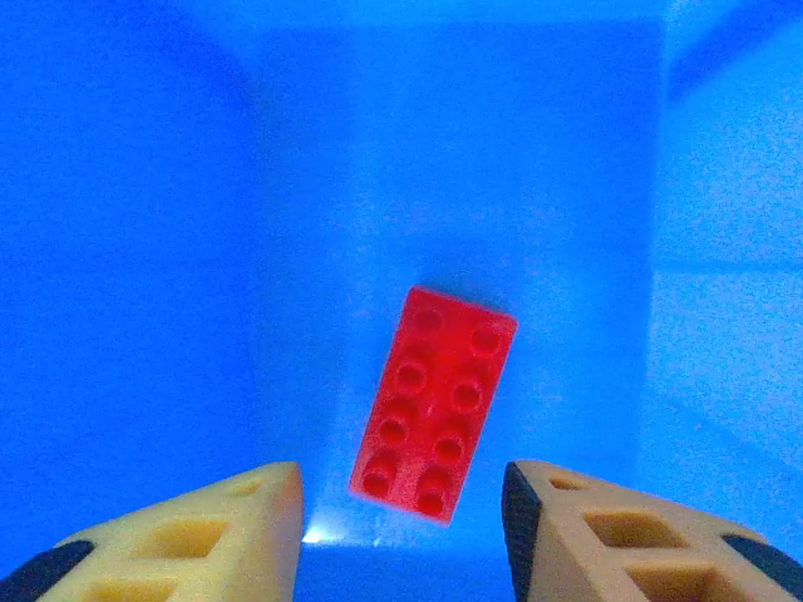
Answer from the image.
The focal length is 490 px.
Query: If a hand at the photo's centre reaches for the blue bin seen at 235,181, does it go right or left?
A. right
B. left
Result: B.
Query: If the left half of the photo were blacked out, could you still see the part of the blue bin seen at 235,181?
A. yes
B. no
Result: B.
